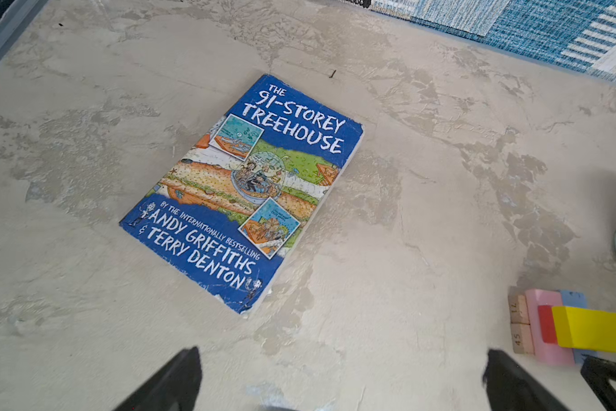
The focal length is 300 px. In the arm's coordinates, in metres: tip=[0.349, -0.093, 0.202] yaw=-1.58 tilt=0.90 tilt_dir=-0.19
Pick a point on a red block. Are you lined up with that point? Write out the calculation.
Red block: pixel (545, 324)
Spot straight below the gripper: (292, 321)
Error right in the image: about 0.227 m
Error up in the image: about -0.005 m
Image right, in the arm's axes = (cos(yaw), sin(yaw)) = (cos(-1.58), sin(-1.58)) = (-0.009, -1.000)
Image up, in the arm's axes = (-sin(yaw), cos(yaw)) = (1.000, -0.009)
Move = error right * image right + error up * image up = 0.227 * (-0.009, -1.000) + (-0.005) * (1.000, -0.009) = (-0.007, -0.227) m
New position = tip + move = (0.349, -0.093) + (-0.007, -0.227) = (0.342, -0.320) m
Distance to move = sqrt((-0.007)^2 + (-0.227)^2) = 0.227 m
Lined up (within 0.02 m)? 0.227 >= 0.02, so no
